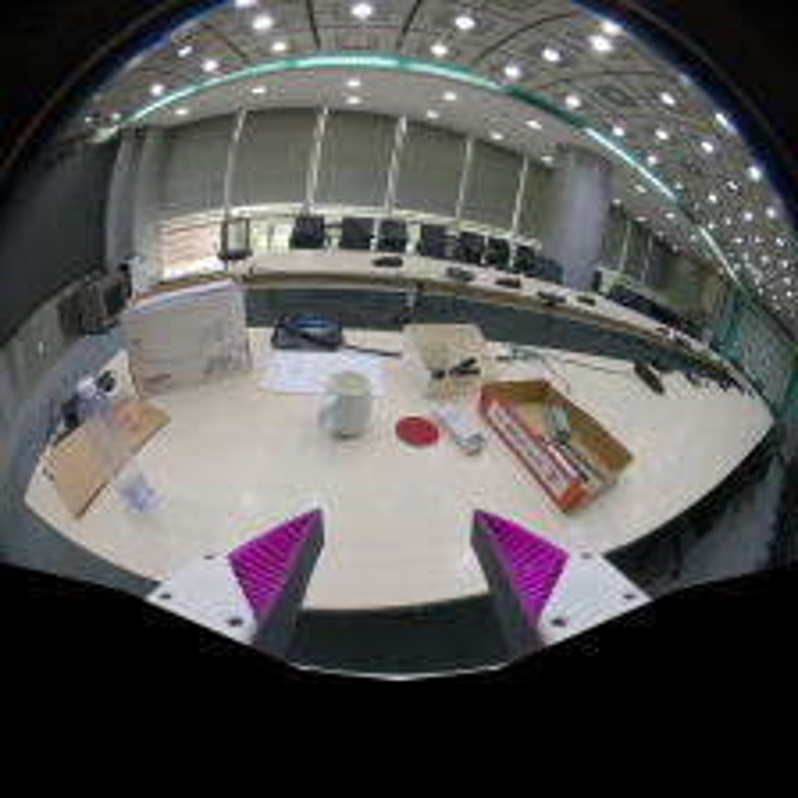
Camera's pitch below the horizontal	34 deg
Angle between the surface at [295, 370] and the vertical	89 deg
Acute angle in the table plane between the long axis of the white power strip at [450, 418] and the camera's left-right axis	57 deg
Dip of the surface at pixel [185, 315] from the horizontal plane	89 deg
